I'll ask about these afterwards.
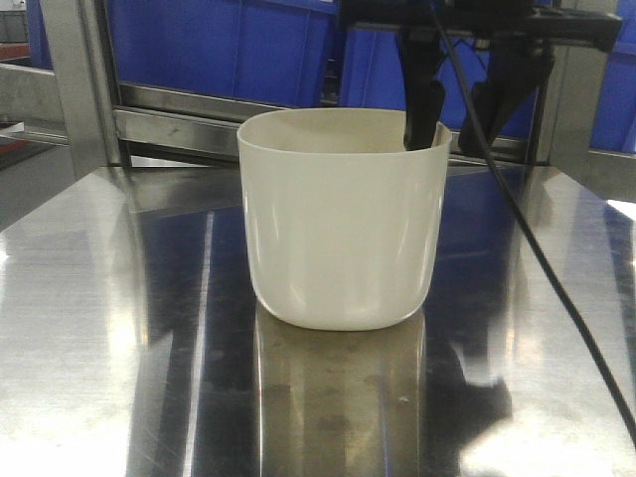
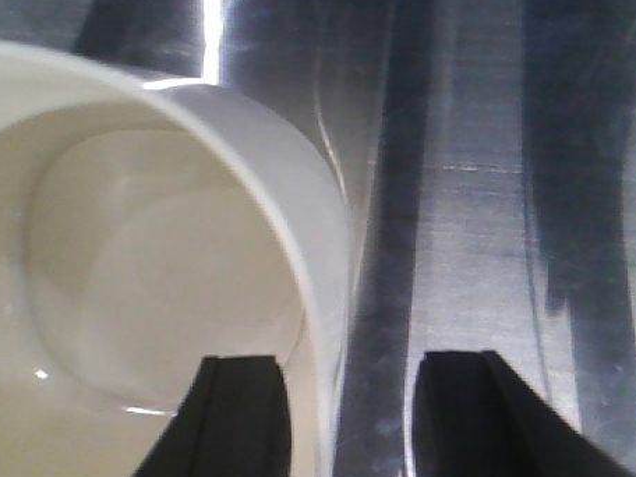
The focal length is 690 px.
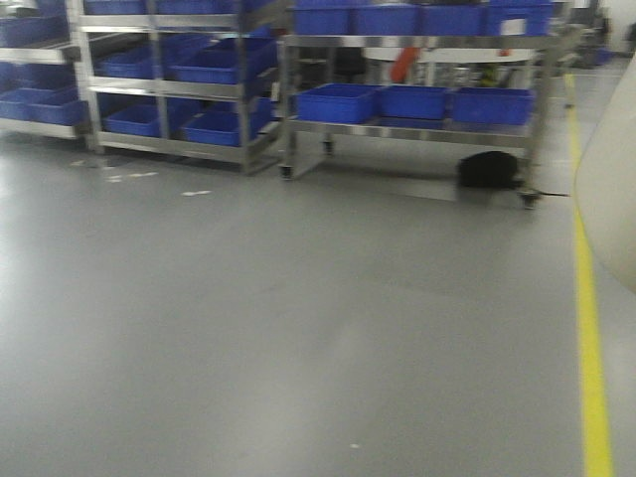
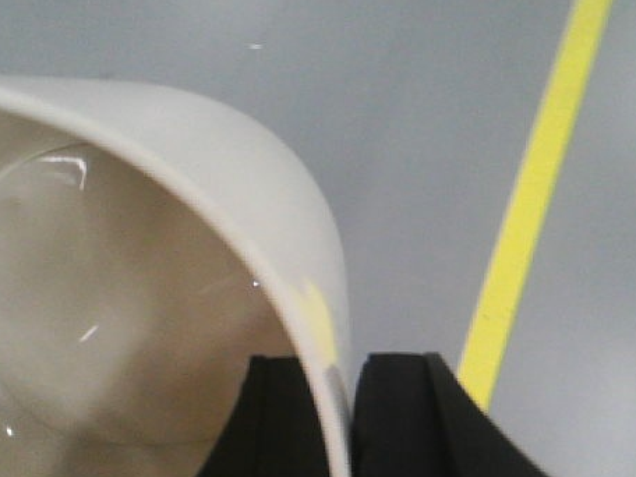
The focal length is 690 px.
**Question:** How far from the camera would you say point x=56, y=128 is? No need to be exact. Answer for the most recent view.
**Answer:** 16 cm.

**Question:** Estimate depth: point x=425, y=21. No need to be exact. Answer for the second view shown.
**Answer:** 20 cm.

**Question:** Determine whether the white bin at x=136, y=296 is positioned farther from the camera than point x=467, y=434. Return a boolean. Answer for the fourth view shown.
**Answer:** True

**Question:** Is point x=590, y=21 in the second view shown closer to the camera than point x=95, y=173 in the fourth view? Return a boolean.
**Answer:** False

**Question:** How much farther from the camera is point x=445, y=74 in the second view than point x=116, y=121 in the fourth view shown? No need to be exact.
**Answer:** 11 cm.

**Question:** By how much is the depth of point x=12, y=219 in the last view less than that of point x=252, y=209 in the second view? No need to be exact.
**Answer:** 4 cm.

